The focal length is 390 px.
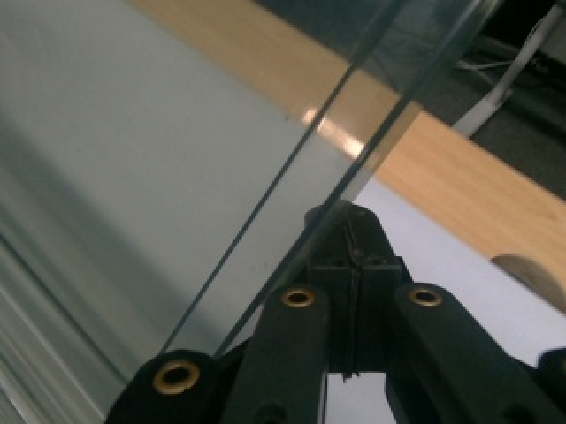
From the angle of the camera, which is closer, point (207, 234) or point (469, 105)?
point (207, 234)

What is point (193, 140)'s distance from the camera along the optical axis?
0.19 m

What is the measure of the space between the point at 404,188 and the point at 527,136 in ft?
4.59

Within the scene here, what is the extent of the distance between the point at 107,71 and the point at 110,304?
0.13 m

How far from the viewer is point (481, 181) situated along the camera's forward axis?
9.19 inches

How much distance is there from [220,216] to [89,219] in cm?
5.1

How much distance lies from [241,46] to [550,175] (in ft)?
4.38

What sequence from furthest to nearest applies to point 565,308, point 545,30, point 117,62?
point 545,30
point 117,62
point 565,308

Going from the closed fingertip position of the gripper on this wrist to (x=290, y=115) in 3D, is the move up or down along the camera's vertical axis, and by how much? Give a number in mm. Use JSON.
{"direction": "up", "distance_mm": 59}

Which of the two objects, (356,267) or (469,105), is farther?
(469,105)

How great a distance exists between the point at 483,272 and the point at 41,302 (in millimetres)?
179

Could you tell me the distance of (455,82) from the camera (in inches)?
57.34

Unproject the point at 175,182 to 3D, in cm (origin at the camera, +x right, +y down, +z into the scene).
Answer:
(-4.7, -1.3, 17.5)

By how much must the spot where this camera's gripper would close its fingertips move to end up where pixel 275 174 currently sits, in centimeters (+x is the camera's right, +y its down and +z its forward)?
(-1.8, -2.5, 7.5)

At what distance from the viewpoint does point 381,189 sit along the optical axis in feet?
0.62

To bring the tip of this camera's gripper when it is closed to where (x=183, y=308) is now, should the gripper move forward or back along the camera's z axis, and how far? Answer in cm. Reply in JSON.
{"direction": "forward", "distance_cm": 3.1}

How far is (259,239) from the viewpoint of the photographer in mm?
164

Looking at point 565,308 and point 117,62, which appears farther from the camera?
point 117,62

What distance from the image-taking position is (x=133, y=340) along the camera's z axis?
0.440 feet

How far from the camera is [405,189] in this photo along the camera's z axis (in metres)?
0.22

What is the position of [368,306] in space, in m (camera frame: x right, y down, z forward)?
(0.018, 0.020, 0.079)

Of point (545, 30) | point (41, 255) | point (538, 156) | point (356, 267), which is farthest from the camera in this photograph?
point (538, 156)

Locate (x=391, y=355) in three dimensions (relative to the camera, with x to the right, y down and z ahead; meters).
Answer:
(0.021, 0.028, 0.074)

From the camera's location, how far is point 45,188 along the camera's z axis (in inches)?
6.39

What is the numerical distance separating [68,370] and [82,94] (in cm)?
13.4

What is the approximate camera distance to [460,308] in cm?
6.6

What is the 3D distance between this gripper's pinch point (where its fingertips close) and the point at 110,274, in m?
0.09
